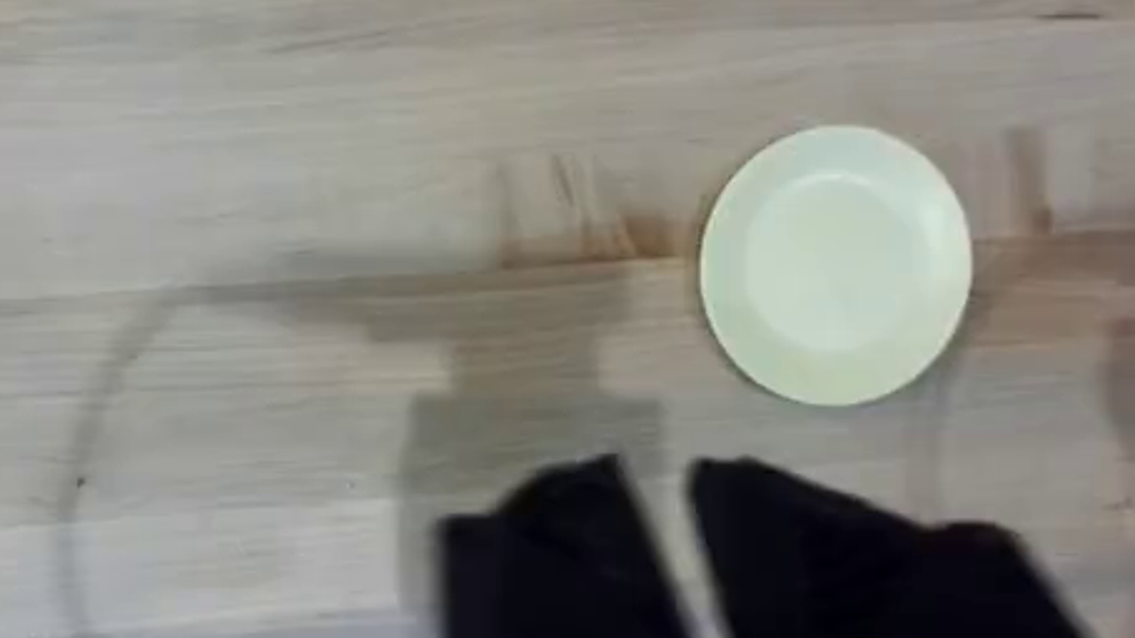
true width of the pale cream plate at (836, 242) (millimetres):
114
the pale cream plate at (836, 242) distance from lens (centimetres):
38.2
